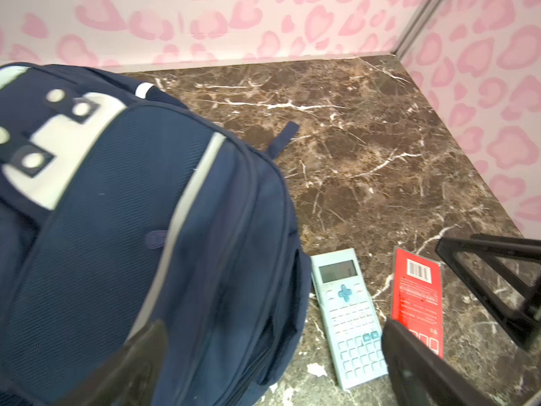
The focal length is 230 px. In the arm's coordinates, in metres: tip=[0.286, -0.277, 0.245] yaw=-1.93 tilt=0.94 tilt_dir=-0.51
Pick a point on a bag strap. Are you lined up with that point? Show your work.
Bag strap: at (279, 142)
Where the gripper would land if it went straight down: (242, 328)
Gap right in the image ≈ 0.065 m
Gap up in the image ≈ 0.291 m
Image right, in the arm's axes = (cos(yaw), sin(yaw)) = (cos(-1.93), sin(-1.93)) = (-0.352, -0.936)
Image up, in the arm's axes = (-sin(yaw), cos(yaw)) = (0.936, -0.352)
Move = gap right · image right + gap up · image up = 0.065 · (-0.352, -0.936) + 0.291 · (0.936, -0.352) = (0.249, -0.163) m
New position = tip + move = (0.286, -0.277) + (0.249, -0.163) = (0.535, -0.440) m
Length of the move = √(0.249² + (-0.163)²) = 0.298 m
Lined up (within 0.02 m)? 0.298 ≥ 0.02, so no
